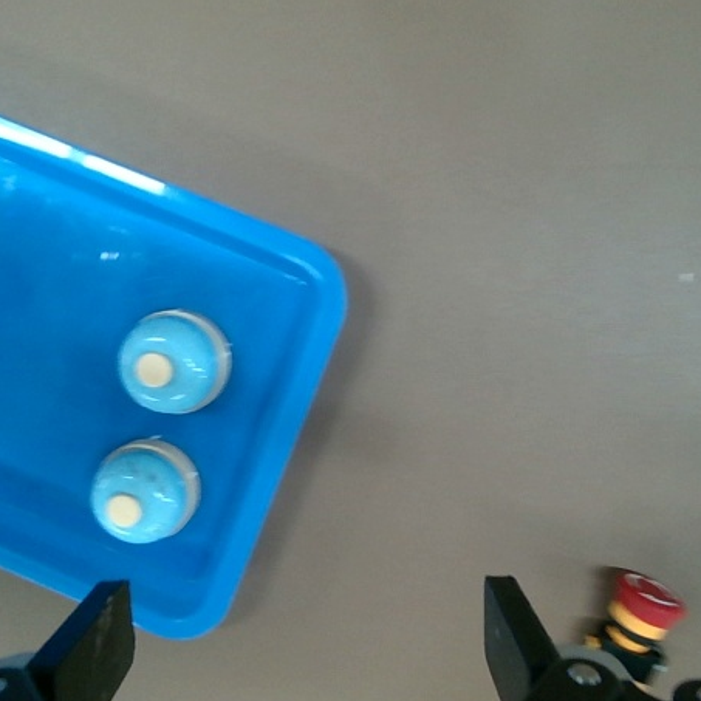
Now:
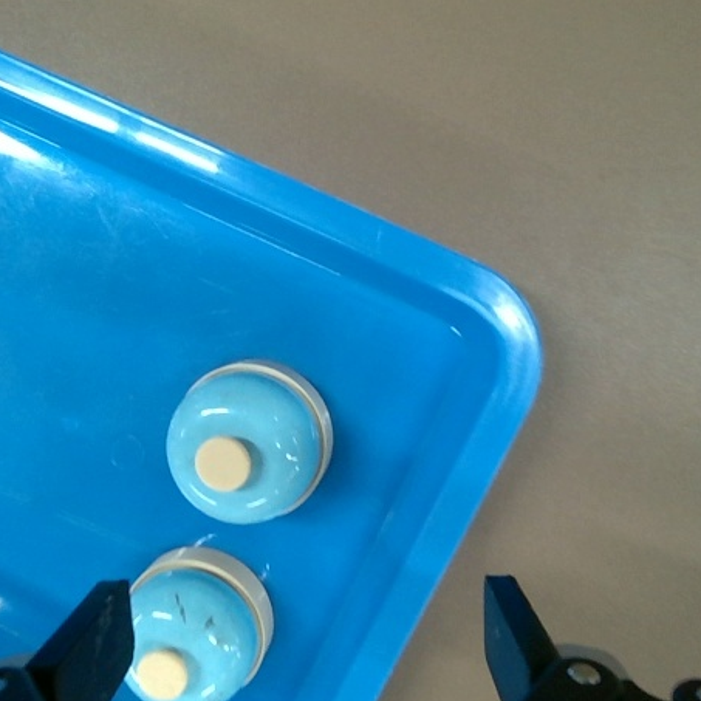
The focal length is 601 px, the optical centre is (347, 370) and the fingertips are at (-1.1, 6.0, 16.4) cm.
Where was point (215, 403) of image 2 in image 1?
[148, 333]
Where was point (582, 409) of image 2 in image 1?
[383, 328]
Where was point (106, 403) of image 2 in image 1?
[77, 342]
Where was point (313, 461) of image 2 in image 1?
[215, 373]
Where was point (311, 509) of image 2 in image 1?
[219, 408]
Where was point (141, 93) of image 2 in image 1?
[89, 136]
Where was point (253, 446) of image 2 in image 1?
[171, 359]
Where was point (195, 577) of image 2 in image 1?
[144, 453]
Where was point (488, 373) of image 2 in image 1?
[317, 307]
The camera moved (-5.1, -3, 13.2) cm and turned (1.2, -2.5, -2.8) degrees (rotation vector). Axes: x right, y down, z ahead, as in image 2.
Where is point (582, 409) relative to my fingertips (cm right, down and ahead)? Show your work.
Same point in image 1: (383, 328)
Lens distortion: small
With the camera's turn undone = (383, 328) rotated by (-1.2, 2.5, 2.8) degrees = (411, 343)
Parallax in x = 411 - 582 = -171 px
Pixels from centre = 411 - 347 = 64 px
Depth = (focal length × move right - pixels from centre × move ahead) / parallax = (601 × (-5.1) - 64 × 13.2) / (-171) = (-3065.1 - 844.8) / (-171) = -3909.9 / (-171) = 22.9 cm
Right of the camera = (x - centre x) × depth / focal length = (582 - 347) × 22.9 / 601 = 9.0 cm
Down from the camera = (y - centre y) × depth / focal length = (409 - 370) × 22.9 / 601 = 1.5 cm
Offset = (right, down, depth) - fingertips = (9.0, 1.5, 22.9) - (-1.1, 6.0, 16.4) = (10.1, -4.5, 6.5) cm
If I closed now, would that point be between the fingertips? no
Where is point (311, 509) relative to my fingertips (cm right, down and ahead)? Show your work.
Same point in image 1: (219, 408)
Lens distortion: small
With the camera's turn undone = (219, 408) rotated by (-1.2, 2.5, 2.8) degrees = (244, 415)
Parallax in y = 415 - 509 = -94 px
Pixels from centre = 415 - 370 = 45 px
Depth = (focal length × move down - pixels from centre × move ahead) / parallax = (601 × (-3) - 45 × 13.2) / (-94) = (-1803 - 594) / (-94) = -2397 / (-94) = 25.5 cm
Right of the camera = (x - centre x) × depth / focal length = (311 - 347) × 25.5 / 601 = -1.5 cm
Down from the camera = (y - centre y) × depth / focal length = (509 - 370) × 25.5 / 601 = 5.9 cm
Offset = (right, down, depth) - fingertips = (-1.5, 5.9, 25.5) - (-1.1, 6.0, 16.4) = (-0.4, -0.1, 9.1) cm
If I closed now, would that point be between the fingertips? no
